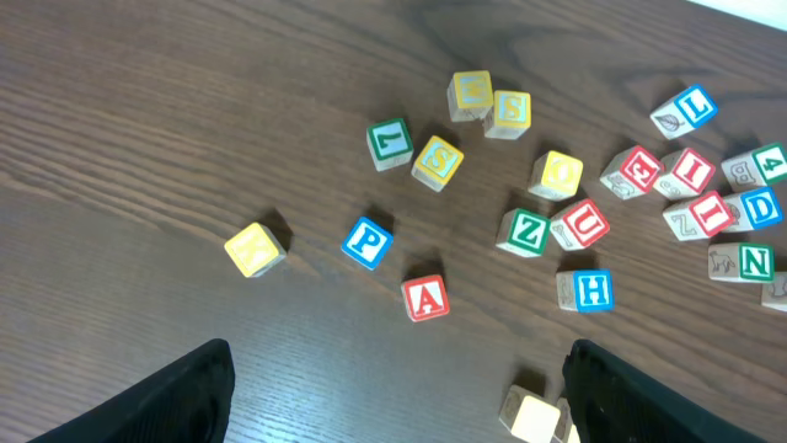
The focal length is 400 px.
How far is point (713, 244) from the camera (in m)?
0.351
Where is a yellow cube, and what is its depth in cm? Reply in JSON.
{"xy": [438, 161], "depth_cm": 31.5}
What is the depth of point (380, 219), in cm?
33.6
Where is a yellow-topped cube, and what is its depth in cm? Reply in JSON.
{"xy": [471, 100], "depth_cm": 32.3}
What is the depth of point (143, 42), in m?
0.344
